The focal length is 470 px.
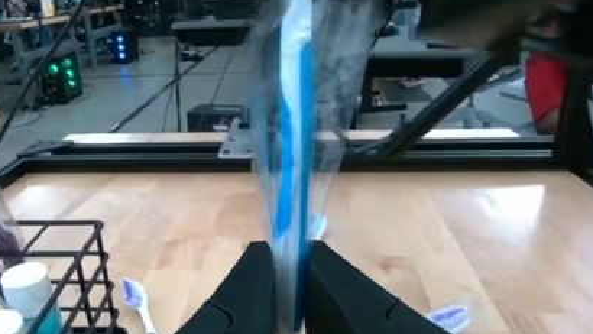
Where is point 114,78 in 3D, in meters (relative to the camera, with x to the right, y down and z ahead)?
(-1.816, -0.883, 4.510)

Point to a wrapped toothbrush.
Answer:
(297,101)

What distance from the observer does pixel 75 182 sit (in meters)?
0.598

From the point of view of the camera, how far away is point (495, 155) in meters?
0.625

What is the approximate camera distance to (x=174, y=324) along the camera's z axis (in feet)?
1.118

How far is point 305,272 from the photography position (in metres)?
0.091

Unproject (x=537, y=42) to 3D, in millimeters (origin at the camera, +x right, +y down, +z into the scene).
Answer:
(78, -41, 165)

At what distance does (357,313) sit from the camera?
7.2 centimetres

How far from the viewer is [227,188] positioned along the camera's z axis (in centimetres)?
57.5

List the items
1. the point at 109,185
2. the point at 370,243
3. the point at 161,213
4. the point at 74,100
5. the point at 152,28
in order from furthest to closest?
the point at 152,28 > the point at 74,100 > the point at 109,185 > the point at 161,213 > the point at 370,243

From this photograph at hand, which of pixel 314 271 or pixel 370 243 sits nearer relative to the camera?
pixel 314 271

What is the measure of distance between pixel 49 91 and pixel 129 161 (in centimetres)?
401.8

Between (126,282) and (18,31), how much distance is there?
443.9 cm

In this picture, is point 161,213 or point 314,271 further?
point 161,213

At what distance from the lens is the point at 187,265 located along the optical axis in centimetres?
41.7

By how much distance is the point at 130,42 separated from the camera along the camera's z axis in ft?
14.413

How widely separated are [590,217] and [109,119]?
10.872 feet

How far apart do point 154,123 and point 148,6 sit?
5.484 feet
